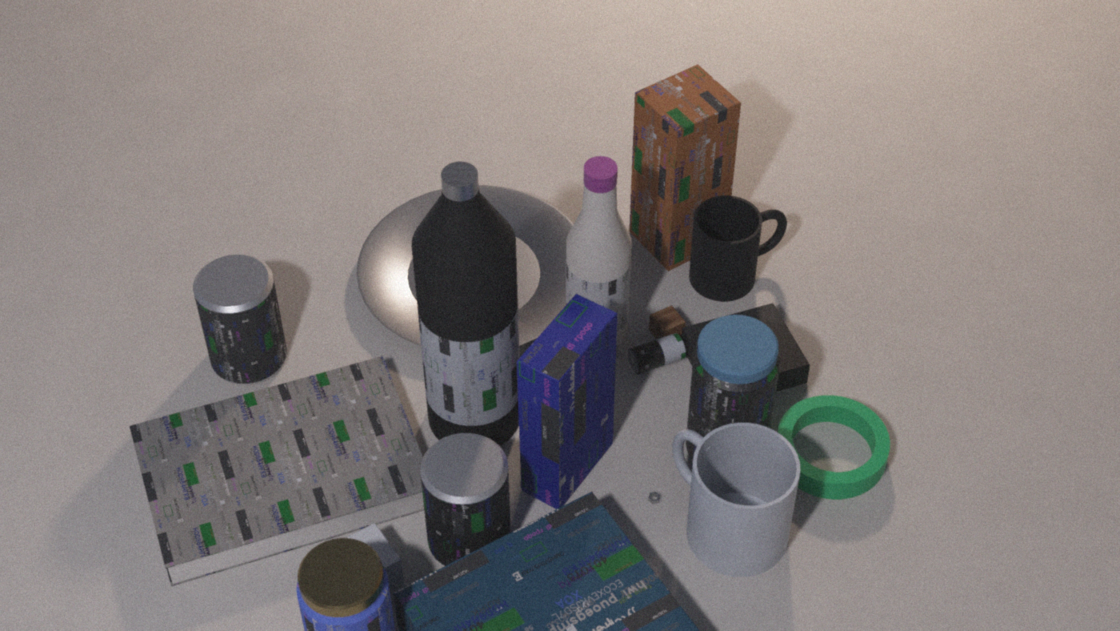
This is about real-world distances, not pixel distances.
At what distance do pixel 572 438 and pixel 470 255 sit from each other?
19.6 cm

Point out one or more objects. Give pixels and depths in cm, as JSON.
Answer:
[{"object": "mug", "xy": [725, 259], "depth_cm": 163.3}, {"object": "box", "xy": [679, 158], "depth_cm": 159.3}]

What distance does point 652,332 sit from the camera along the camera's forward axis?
64.78 inches

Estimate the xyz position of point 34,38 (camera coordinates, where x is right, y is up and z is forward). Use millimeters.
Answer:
(-614, 324, 1957)

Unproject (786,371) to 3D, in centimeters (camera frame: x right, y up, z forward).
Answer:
(21.4, -5.2, 158.1)

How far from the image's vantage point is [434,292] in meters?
1.401

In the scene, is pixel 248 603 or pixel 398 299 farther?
pixel 398 299

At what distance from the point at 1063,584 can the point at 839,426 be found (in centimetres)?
24.7

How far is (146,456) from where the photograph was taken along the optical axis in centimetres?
151.4

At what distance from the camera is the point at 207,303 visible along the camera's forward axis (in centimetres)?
153.0

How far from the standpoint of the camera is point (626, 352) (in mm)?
1633

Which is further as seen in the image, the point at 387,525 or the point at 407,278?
the point at 407,278

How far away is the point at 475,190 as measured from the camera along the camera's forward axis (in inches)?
53.26

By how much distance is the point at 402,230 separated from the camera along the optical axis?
1.729 m

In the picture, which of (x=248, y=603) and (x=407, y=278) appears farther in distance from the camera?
(x=407, y=278)

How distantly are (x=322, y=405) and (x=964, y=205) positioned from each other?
0.710 metres

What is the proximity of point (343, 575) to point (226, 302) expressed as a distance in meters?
0.340

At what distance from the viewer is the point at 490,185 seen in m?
1.790
